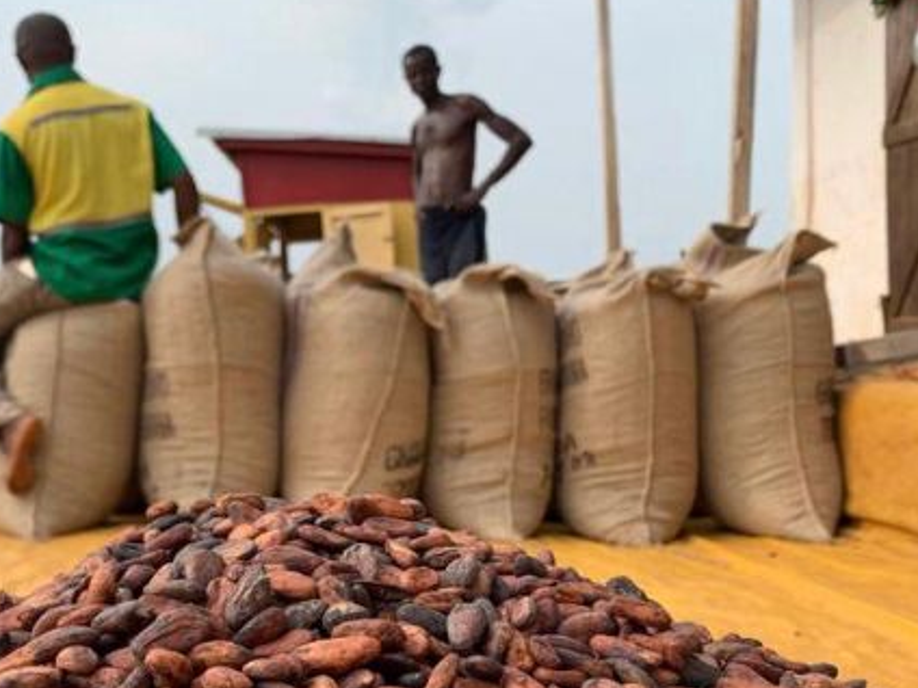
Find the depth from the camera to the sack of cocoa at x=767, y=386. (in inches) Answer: 178.1 in
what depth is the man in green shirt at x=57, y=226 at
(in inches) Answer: 176.7 in
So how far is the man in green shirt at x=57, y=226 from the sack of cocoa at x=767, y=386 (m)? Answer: 2.143 m
